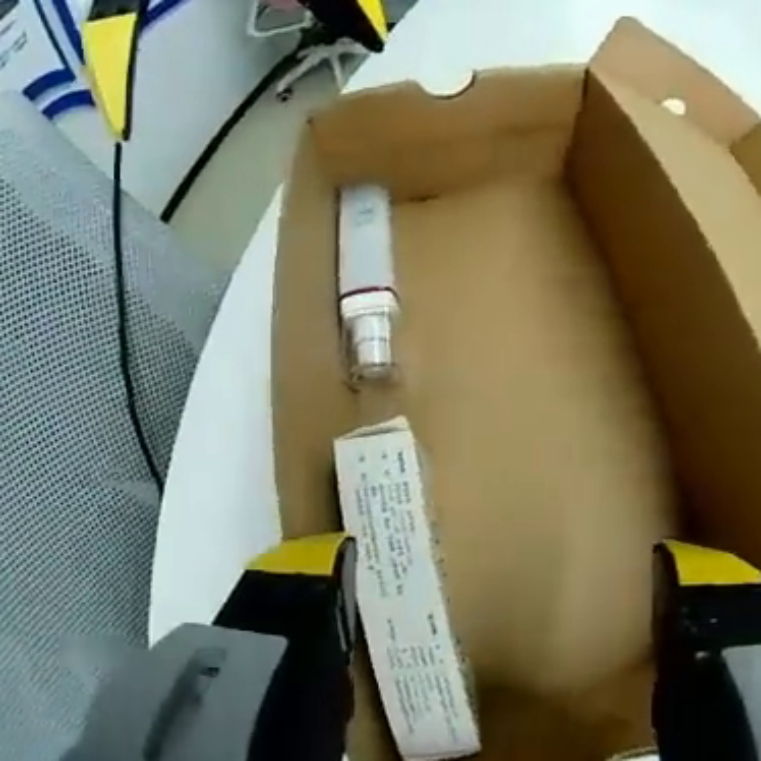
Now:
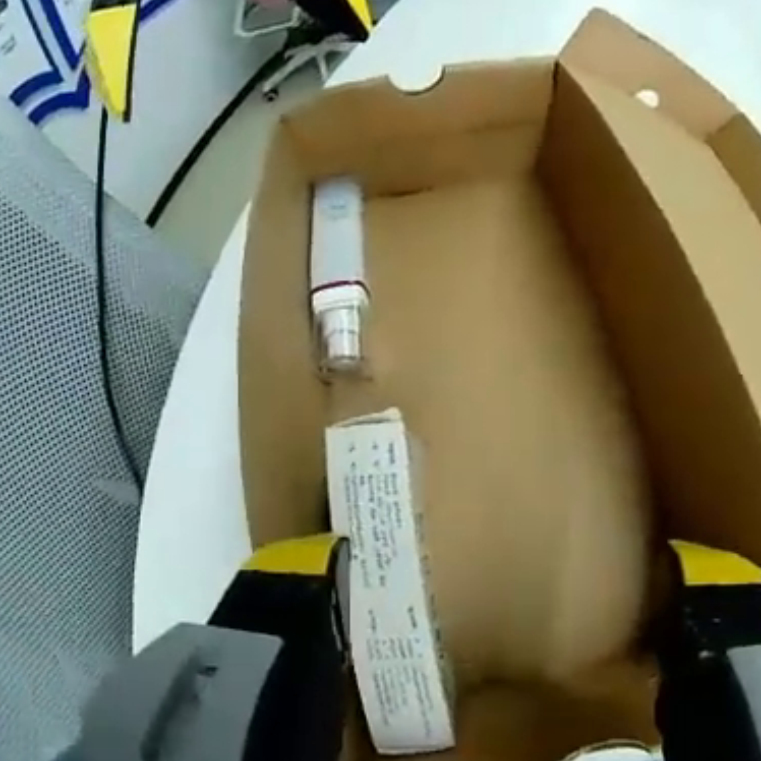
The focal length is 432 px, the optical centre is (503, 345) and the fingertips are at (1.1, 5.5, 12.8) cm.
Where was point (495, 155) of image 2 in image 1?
[521, 161]
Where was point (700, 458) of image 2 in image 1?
[729, 467]
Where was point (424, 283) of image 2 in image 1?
[452, 289]
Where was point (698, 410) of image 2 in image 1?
[729, 418]
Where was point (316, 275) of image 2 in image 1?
[345, 281]
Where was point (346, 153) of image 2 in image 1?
[363, 156]
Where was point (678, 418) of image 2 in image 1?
[707, 425]
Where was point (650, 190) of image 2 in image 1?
[681, 197]
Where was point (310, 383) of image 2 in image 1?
[338, 390]
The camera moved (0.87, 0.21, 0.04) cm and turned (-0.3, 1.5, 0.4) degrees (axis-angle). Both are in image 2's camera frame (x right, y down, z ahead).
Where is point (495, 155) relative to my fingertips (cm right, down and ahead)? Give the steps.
In image 1: (521, 161)
Lens distortion: too large to triangulate
Depth ≈ 24.6 cm
Right of the camera ≈ -0.5 cm
Down from the camera ≈ -11.6 cm
From the fingertips = (right, down, depth) - fingertips = (-0.5, -11.6, 24.6) - (1.1, 5.5, 12.8) = (-1.6, -17.1, 11.8) cm
Would closing now pinch that exact spot? no
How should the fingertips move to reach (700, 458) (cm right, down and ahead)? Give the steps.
In image 1: (729, 467)
Lens distortion: too large to triangulate
Depth ≈ 15.3 cm
Right of the camera ≈ 7.7 cm
Down from the camera ≈ 4.5 cm
From the fingertips = (right, down, depth) - fingertips = (7.7, 4.5, 15.3) - (1.1, 5.5, 12.8) = (6.6, -1.0, 2.5) cm
Would closing now pinch that exact spot? no
